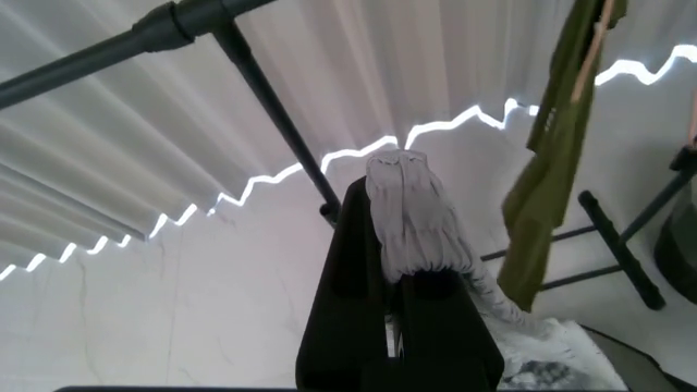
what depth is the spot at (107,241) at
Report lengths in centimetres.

approx. 176.0 centimetres

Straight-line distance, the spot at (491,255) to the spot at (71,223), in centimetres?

approx. 178.6 centimetres

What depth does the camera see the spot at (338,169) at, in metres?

approx. 1.585 metres

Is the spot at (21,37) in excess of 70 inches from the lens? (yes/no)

no

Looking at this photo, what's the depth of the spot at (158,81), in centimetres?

approx. 111.8 centimetres

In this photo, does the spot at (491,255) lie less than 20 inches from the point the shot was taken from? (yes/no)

no

